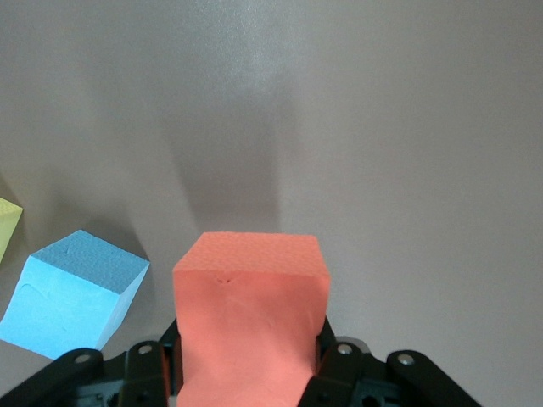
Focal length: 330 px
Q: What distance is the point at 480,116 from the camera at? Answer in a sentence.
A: From where the picture was taken, the point at 480,116 is about 0.252 m away.
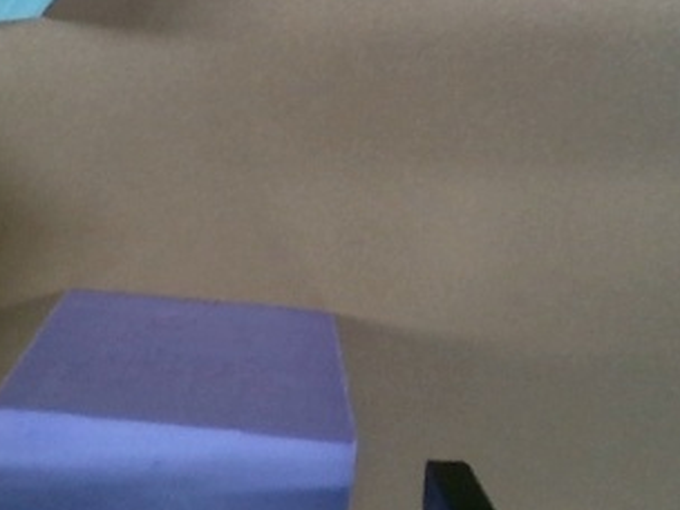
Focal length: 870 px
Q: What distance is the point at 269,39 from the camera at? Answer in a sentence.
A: From where the picture was taken, the point at 269,39 is about 0.179 m away.
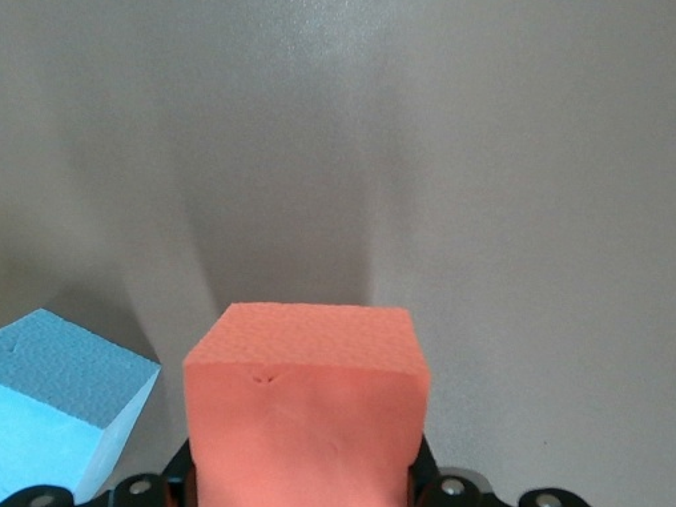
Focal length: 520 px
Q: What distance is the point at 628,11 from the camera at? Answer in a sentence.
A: From where the picture was taken, the point at 628,11 is about 0.208 m away.
